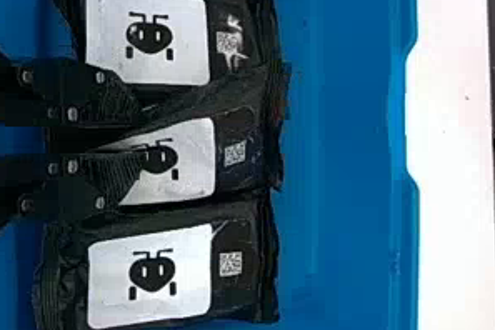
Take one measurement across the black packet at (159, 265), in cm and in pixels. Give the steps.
Real size ≈ 13.2 cm
Endpoints: (38, 276), (277, 255)
Size in the image = √((277 - 38)² + (276 - 255)²) = 240 px
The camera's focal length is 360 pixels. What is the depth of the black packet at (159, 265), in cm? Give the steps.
Distance = focal length · real size / size in the image = 360 · 13.2 / 240 = 19.8 cm
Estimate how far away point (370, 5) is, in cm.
23.7
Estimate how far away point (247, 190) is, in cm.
22.1
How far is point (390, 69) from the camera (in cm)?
22.4
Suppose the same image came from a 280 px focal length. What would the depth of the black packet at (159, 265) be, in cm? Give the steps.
Distance = focal length · real size / size in the image = 280 · 13.2 / 240 = 15.4 cm
